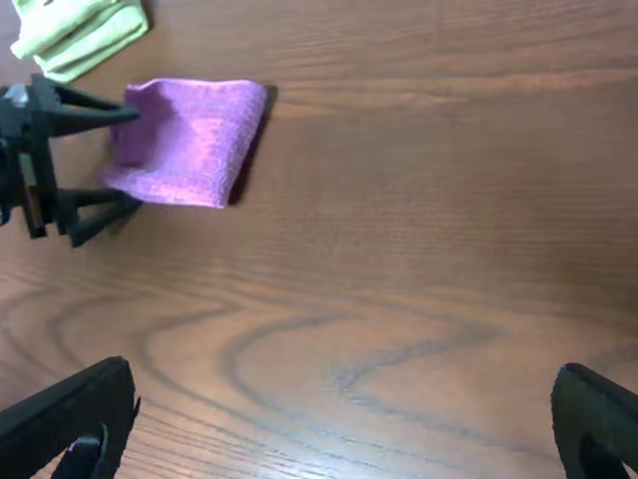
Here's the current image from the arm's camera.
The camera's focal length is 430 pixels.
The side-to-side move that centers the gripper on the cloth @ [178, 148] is 15 cm left.
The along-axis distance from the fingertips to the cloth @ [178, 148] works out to 32 cm.
